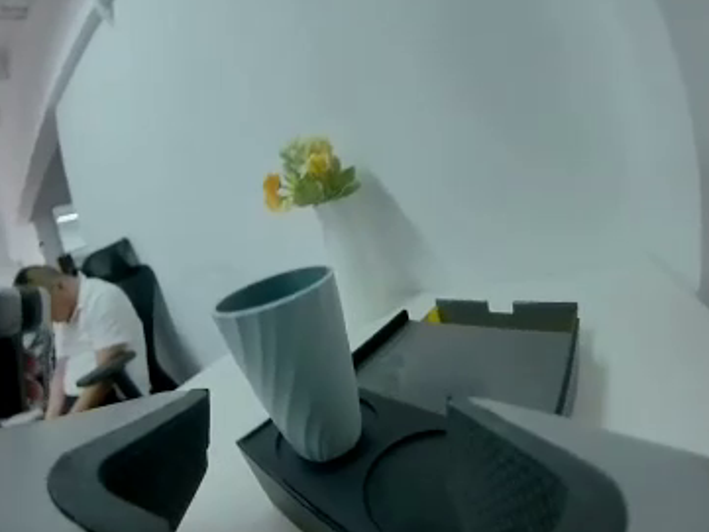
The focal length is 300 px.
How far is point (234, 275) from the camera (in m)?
0.883
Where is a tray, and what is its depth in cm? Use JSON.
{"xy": [474, 362], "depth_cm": 24.5}
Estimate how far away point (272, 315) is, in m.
0.148
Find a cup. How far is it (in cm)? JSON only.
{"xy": [297, 362], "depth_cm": 15.5}
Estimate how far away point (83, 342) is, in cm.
91.7
